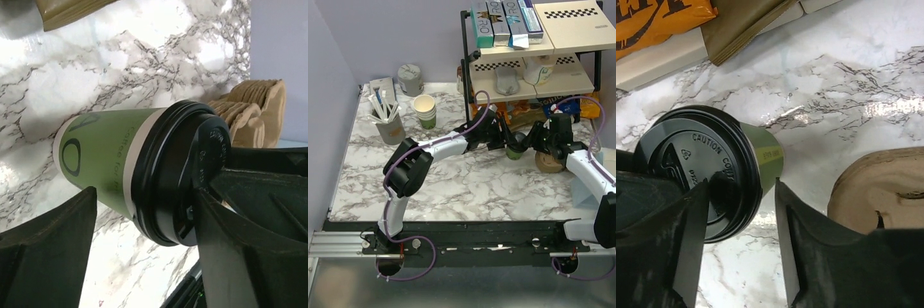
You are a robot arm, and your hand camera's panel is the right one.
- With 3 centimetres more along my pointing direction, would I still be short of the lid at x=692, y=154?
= nope
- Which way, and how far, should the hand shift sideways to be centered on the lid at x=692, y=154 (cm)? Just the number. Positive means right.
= -2.9
